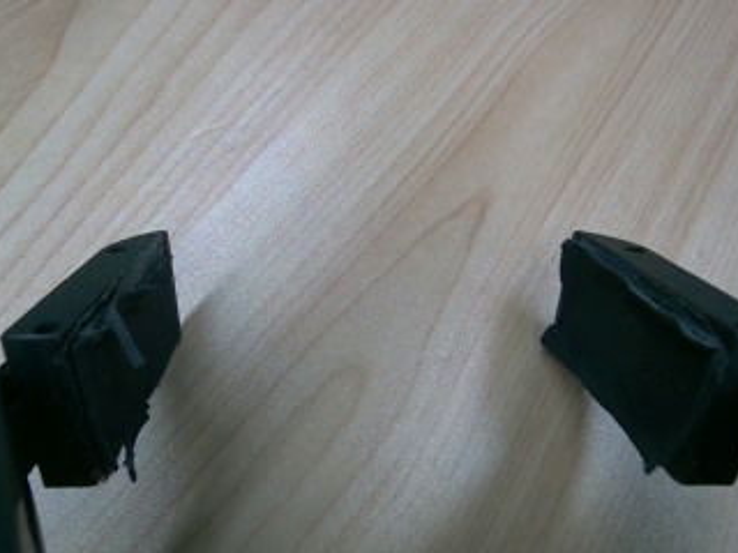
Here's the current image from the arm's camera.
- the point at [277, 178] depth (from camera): 11.5 cm.
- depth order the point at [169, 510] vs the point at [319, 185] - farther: The point at [319, 185].
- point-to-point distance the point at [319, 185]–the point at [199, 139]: 3.2 cm.
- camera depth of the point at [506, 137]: 12.5 cm.
